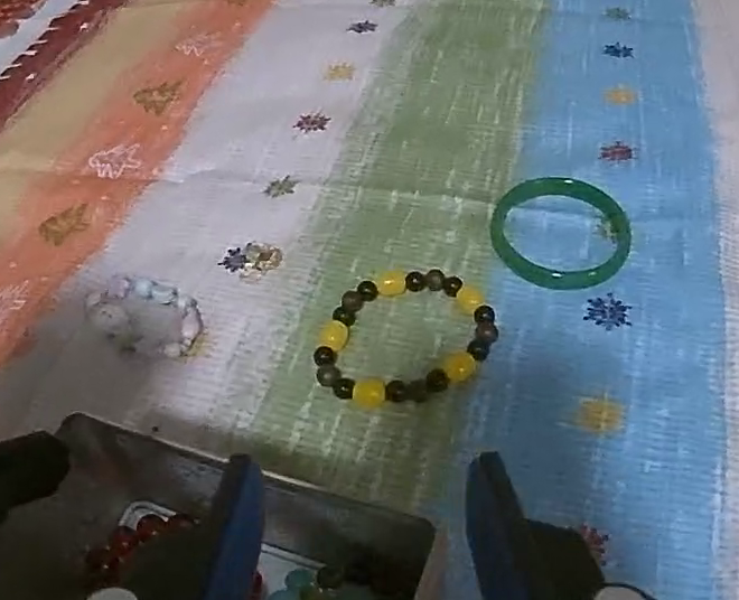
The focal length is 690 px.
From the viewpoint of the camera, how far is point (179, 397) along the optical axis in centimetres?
31.2

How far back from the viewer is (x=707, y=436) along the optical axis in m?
0.264

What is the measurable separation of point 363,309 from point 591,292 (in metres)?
0.112

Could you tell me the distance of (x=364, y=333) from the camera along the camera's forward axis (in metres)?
0.326

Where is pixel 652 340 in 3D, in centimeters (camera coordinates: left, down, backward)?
(-13.1, 1.9, -30.0)

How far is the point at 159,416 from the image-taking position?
30.7 cm

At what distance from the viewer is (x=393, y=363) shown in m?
0.312

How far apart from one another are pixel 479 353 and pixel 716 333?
0.116 m

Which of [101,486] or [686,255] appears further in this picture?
[686,255]

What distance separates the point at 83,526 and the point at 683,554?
0.771 feet

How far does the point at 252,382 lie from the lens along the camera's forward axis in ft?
1.028

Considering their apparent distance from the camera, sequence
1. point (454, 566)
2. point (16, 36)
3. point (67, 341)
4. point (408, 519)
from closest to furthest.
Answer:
point (408, 519), point (454, 566), point (67, 341), point (16, 36)

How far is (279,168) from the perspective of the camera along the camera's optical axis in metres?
0.411

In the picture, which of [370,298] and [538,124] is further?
[538,124]

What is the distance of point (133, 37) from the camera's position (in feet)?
1.823

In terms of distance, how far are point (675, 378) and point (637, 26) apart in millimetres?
315

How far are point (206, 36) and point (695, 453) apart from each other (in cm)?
47.6

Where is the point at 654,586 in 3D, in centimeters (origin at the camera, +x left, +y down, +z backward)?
(-10.7, 10.7, -22.6)

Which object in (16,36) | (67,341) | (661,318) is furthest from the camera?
(16,36)

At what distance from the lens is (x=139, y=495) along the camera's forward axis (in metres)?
0.267

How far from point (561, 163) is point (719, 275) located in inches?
4.56

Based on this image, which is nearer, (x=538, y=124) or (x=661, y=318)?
(x=661, y=318)

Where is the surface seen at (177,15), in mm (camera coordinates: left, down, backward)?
(173, -258, -568)
